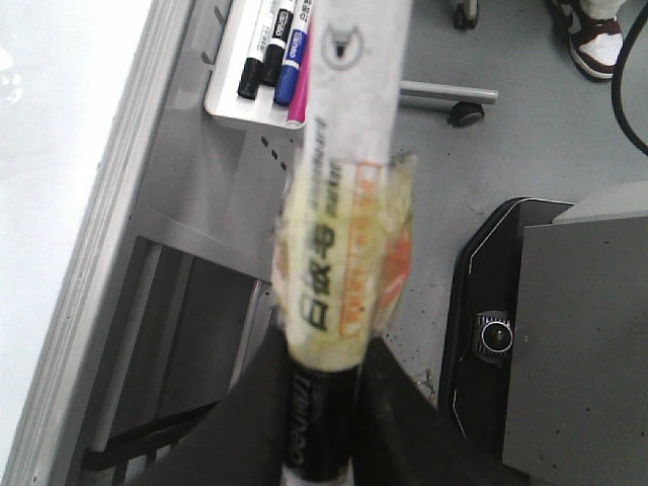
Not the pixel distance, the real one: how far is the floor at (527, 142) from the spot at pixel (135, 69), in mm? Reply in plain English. It's about 960 mm.
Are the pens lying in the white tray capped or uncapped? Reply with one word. Capped
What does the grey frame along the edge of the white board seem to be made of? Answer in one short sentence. It seems to be made of metal.
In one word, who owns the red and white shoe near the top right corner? Unknown
